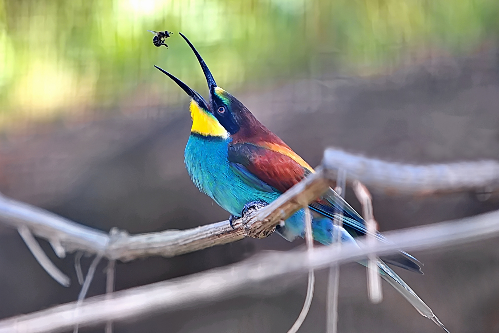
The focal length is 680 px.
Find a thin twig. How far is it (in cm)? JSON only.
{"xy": [371, 240], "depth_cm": 39.2}
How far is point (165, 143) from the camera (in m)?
0.513
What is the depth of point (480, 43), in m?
0.457
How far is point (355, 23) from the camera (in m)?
0.483
